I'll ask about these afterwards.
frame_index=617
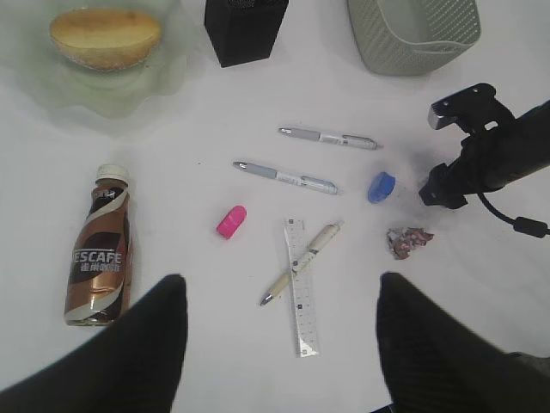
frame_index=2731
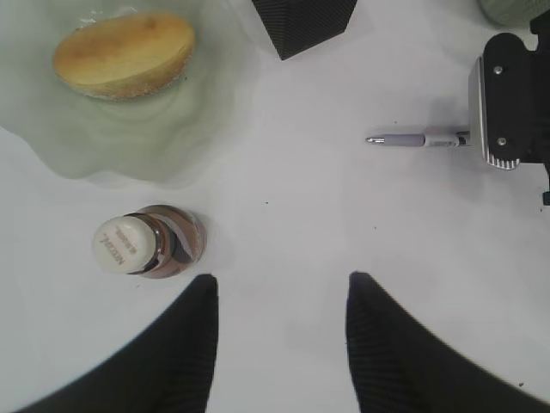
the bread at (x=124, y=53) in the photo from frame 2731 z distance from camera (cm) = 34.6
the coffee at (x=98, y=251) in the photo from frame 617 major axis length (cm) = 16.3
